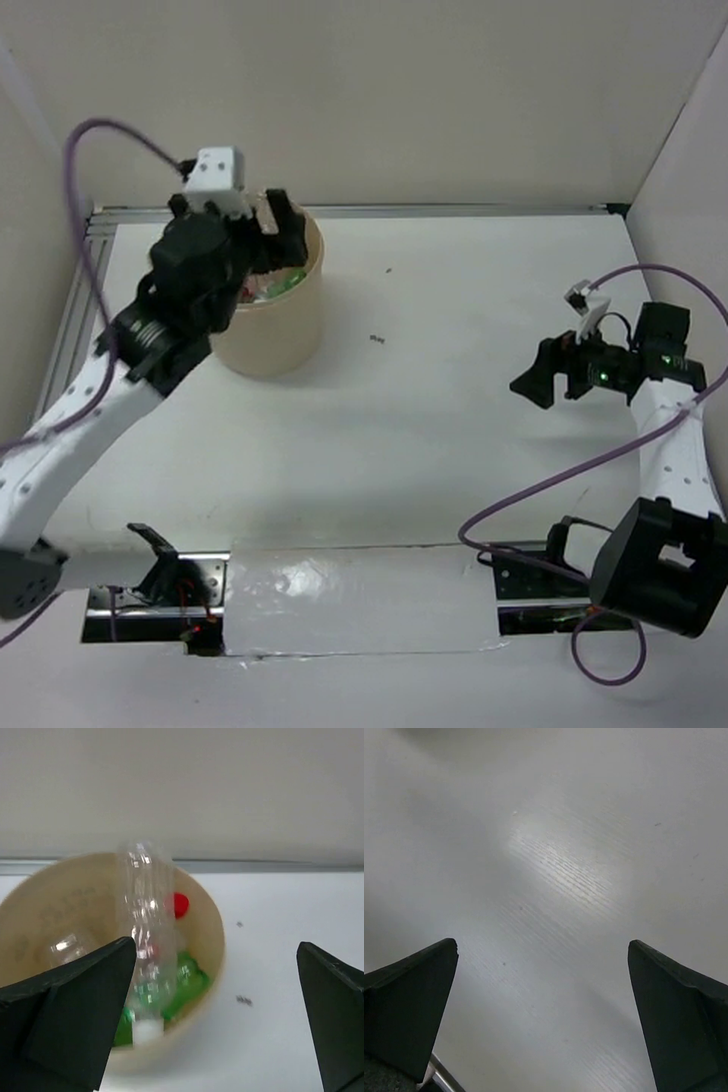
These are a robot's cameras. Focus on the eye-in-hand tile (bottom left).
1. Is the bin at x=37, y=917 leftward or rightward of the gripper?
Pretty sure it's left.
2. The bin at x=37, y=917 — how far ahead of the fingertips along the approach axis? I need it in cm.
Roughly 13.4 cm.
